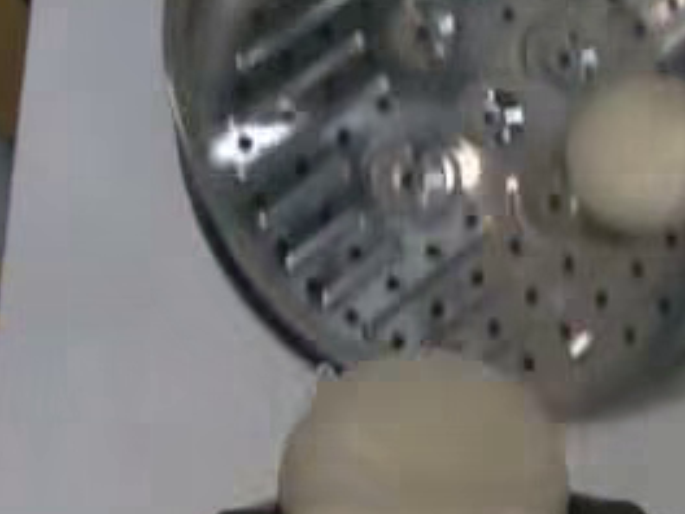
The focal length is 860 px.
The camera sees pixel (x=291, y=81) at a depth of 40.8 cm.
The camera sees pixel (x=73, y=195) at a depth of 54.8 cm.
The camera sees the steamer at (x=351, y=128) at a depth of 41.0 cm.
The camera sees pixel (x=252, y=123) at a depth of 40.0 cm.
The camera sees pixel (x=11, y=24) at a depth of 134.1 cm.
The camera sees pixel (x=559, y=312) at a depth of 39.5 cm.
